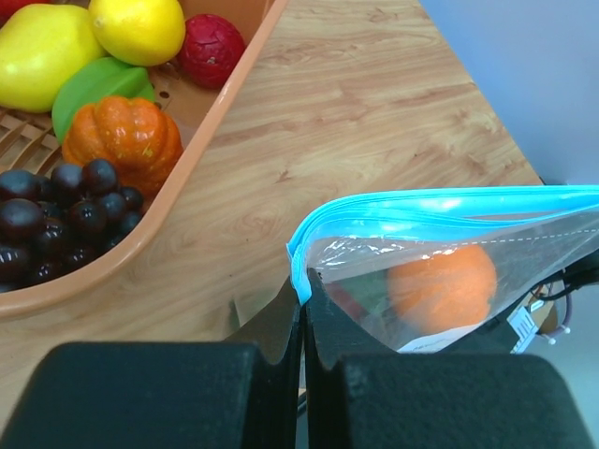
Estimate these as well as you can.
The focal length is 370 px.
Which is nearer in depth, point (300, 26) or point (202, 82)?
point (202, 82)

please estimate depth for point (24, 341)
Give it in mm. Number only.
259

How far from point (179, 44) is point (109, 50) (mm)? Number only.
56

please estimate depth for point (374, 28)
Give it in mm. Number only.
618

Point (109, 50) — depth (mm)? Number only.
288

